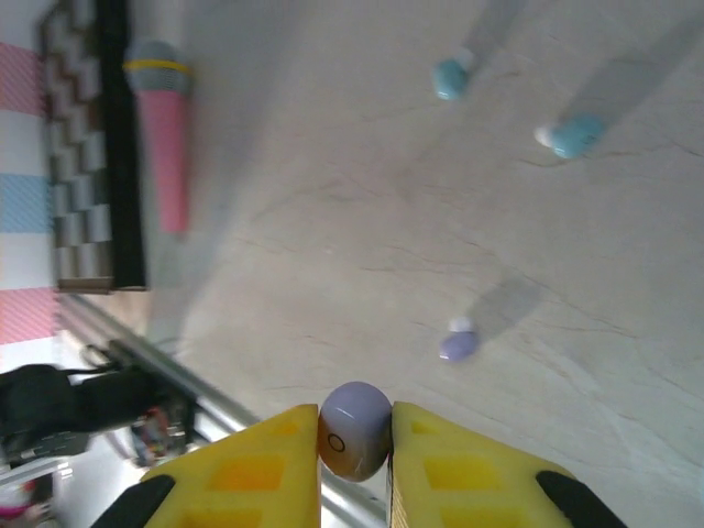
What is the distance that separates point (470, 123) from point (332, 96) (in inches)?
4.27

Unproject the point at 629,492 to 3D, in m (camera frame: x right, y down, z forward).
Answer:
(0.133, 0.107, 0.202)

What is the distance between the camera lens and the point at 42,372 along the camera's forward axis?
418 millimetres

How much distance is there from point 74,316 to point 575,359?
0.688 meters

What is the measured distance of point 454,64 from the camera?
0.235 m

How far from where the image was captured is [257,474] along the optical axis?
7.2 centimetres

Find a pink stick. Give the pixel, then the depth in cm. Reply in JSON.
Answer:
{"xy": [165, 132], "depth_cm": 40.7}

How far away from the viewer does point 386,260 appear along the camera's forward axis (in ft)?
0.929

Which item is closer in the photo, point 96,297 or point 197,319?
point 197,319

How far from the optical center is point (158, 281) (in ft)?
1.569

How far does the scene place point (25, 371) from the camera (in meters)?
0.412

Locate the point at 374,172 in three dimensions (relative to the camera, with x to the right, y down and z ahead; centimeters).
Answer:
(1.8, -6.2, 28.5)

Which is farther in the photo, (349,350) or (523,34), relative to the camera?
(349,350)

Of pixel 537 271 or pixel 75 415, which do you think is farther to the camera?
pixel 75 415

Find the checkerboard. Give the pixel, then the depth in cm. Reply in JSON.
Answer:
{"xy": [81, 166], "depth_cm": 49.5}

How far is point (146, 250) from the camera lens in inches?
19.38

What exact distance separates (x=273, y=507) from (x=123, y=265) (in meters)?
0.484

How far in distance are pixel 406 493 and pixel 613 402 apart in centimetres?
18.8

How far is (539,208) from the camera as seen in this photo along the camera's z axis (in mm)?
221
